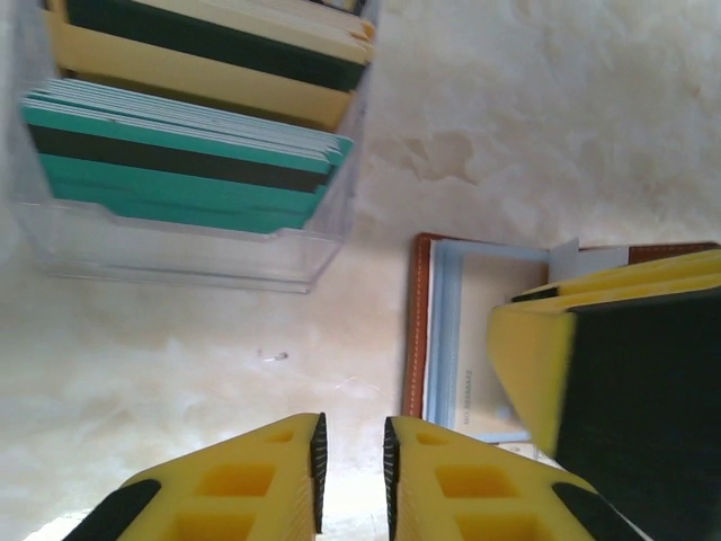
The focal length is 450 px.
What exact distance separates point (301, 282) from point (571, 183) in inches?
6.85

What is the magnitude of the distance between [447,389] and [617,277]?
105 mm

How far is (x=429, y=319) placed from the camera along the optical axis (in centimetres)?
21.0

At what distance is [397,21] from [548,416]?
0.663 feet

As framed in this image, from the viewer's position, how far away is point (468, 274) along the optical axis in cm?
21.8

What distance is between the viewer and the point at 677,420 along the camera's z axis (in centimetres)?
8.2

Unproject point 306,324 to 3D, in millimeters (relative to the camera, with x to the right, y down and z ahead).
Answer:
(-20, 22, 196)

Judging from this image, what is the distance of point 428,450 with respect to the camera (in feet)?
0.240

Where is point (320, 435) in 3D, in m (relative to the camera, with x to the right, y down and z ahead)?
(-0.006, 0.030, 0.084)

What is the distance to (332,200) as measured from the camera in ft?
0.668

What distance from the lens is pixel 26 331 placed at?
0.158 meters

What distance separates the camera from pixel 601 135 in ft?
0.888

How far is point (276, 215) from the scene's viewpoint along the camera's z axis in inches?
6.76

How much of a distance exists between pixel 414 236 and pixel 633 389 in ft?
0.461

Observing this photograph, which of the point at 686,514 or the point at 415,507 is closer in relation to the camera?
the point at 415,507

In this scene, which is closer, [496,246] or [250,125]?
[250,125]

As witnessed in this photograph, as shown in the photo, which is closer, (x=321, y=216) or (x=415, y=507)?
(x=415, y=507)

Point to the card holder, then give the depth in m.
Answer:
(456, 327), 0.213 m
